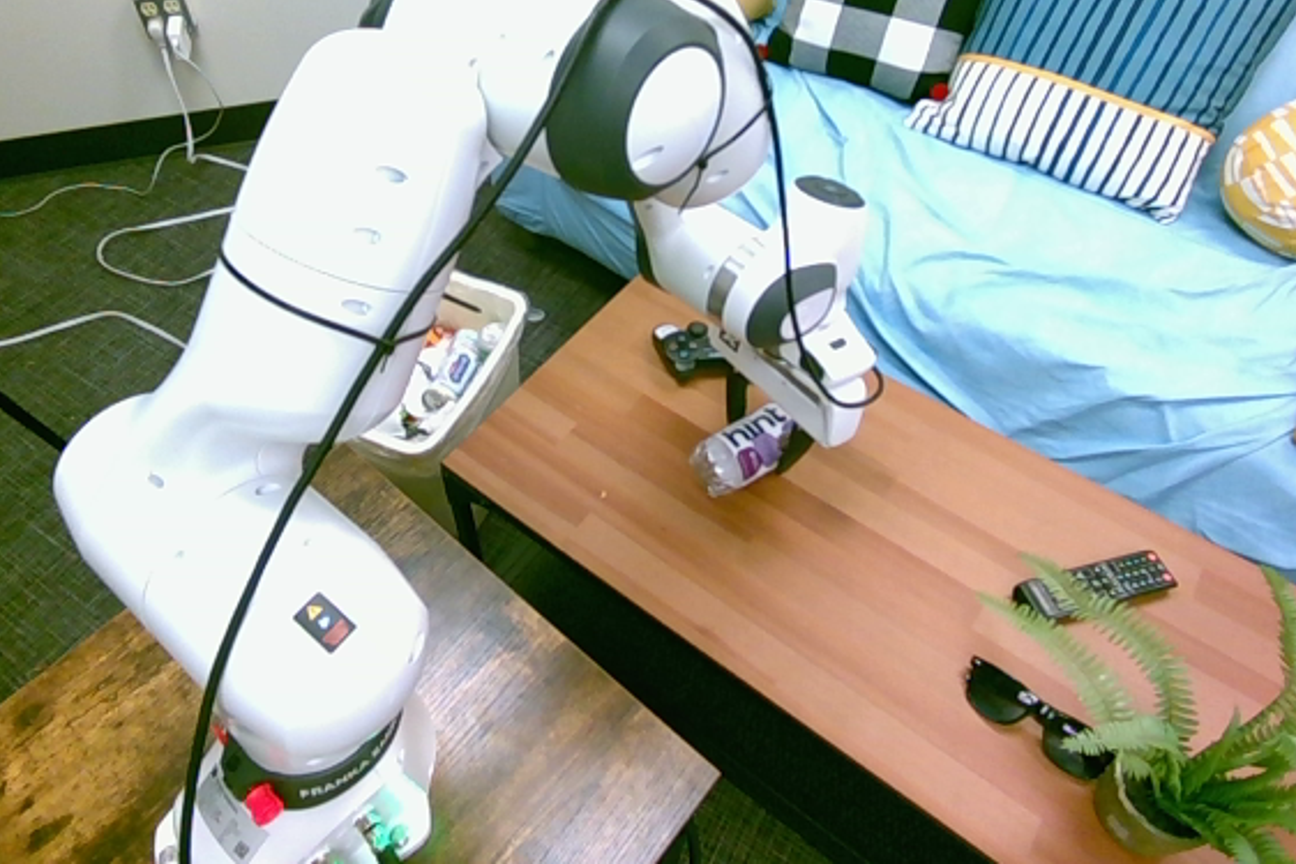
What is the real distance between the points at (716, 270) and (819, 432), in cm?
23.0
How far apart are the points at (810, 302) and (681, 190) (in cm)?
38.5
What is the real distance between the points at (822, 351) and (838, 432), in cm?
8.9
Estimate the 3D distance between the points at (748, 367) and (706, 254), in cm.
22.3
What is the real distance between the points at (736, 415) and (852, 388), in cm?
19.4
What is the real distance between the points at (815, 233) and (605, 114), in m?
0.437
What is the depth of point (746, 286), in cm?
77.7
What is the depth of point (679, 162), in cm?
42.0
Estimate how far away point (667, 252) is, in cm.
82.2
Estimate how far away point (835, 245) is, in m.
0.809
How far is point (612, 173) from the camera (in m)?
0.418
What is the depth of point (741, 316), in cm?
78.5
